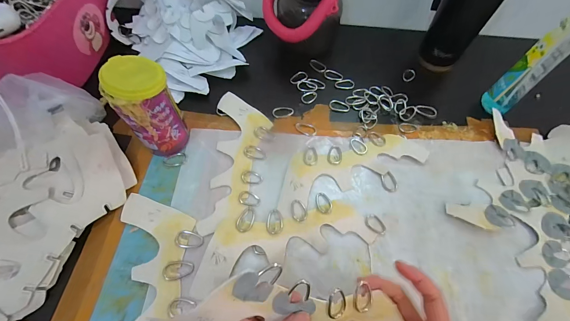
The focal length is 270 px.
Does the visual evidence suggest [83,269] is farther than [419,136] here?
No

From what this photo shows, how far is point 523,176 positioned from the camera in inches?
15.21

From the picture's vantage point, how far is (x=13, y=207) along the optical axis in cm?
31.4

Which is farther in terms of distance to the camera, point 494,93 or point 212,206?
point 494,93

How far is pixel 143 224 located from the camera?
1.139ft

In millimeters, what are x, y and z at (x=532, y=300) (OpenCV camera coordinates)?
(284, 161, 314)

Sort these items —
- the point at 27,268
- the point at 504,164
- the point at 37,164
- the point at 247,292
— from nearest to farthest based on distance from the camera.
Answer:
the point at 247,292
the point at 27,268
the point at 37,164
the point at 504,164

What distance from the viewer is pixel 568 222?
35.2 centimetres

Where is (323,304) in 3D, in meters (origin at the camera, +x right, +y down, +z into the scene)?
(0.033, 0.122, 0.233)

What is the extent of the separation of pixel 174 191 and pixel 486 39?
550 mm

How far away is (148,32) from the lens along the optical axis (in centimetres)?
49.8

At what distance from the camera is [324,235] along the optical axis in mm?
344

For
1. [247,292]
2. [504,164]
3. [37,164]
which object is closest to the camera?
[247,292]

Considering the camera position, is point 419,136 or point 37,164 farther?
point 419,136

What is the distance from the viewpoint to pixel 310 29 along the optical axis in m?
0.431

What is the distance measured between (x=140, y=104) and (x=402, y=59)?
44.9cm

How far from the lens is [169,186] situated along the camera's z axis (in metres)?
0.377

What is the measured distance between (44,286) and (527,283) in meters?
0.558

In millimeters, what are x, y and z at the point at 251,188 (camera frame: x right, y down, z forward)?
(-45, 38, 374)

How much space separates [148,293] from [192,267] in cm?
5.4

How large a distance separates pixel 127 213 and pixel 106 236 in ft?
0.113

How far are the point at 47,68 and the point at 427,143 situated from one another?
56.4 cm

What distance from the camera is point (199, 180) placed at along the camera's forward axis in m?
0.382
